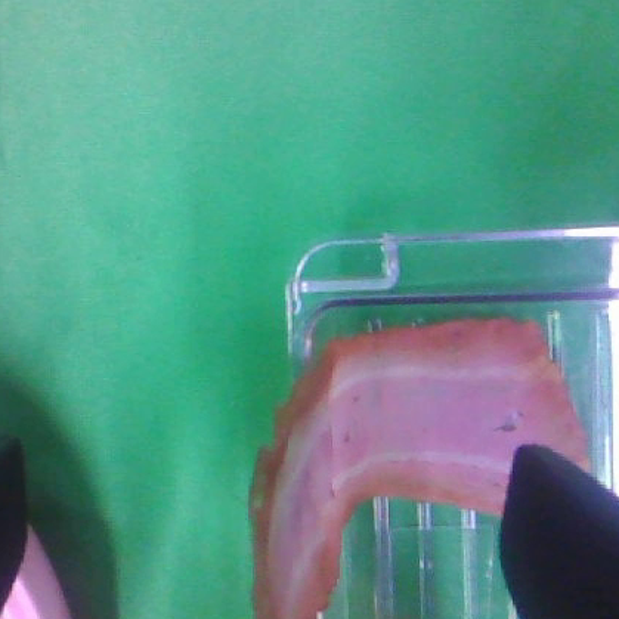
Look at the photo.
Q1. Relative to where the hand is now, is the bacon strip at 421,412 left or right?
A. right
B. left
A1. A.

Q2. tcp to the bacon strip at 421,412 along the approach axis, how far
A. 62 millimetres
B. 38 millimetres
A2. A.

